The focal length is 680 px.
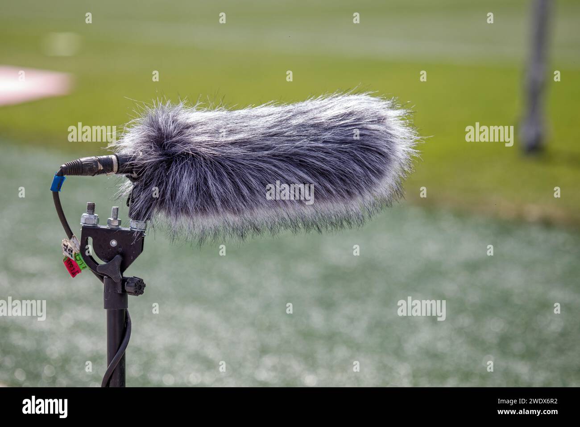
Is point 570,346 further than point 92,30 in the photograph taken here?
No

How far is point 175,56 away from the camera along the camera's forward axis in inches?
813

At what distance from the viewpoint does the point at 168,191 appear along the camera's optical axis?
222cm

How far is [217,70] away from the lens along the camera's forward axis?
18719 mm

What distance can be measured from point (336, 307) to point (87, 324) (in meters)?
2.15

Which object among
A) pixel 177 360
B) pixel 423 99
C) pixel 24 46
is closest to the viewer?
pixel 177 360

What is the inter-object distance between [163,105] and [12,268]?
483 centimetres

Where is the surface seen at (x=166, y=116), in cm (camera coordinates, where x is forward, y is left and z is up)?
(237, 43, 34)

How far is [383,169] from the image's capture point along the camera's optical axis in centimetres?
233

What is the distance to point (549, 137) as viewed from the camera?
11.8 meters

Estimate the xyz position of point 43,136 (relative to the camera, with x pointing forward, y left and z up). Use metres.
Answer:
(12.34, 4.51, 1.40)

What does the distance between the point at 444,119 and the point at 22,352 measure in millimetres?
10597

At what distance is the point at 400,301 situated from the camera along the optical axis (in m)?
6.17

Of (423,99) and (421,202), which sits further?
(423,99)

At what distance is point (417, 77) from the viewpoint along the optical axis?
17406mm

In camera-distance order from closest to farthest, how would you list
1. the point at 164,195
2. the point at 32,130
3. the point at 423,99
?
the point at 164,195 < the point at 32,130 < the point at 423,99

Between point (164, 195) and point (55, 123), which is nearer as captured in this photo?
point (164, 195)

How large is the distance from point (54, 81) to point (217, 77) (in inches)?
162

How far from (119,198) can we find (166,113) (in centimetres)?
35

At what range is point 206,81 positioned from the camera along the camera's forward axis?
57.3 feet

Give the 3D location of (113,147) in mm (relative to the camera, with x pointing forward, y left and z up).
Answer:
(2551, 665, 250)

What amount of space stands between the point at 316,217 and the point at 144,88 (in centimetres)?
1502

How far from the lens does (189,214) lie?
222 centimetres
